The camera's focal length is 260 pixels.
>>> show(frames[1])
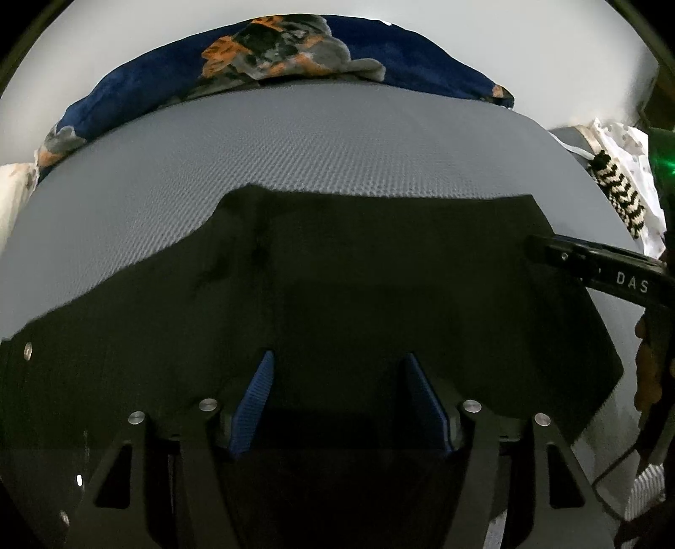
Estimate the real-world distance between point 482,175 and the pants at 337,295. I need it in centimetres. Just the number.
21.8
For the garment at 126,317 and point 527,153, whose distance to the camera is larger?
point 527,153
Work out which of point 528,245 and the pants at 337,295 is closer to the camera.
pants at 337,295
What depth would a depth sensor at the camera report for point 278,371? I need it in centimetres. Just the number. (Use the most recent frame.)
11.7
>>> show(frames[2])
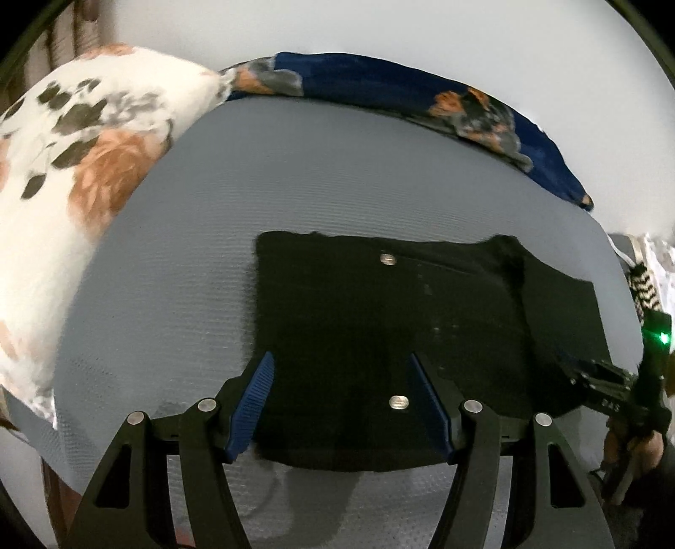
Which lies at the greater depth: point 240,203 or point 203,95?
point 203,95
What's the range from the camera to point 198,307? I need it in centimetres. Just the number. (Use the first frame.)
12.4
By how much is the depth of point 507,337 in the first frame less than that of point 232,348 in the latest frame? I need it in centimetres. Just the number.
6.5
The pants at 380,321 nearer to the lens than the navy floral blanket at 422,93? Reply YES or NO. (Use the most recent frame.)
YES
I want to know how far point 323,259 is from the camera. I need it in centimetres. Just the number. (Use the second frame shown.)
20.2
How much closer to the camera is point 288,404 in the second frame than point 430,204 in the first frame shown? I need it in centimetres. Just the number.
3.1
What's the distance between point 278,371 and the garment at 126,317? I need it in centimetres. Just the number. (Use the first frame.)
10.2
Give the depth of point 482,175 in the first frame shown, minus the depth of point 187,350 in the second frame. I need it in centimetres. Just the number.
4.1
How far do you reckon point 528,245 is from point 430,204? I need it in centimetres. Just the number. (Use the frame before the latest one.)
8.6
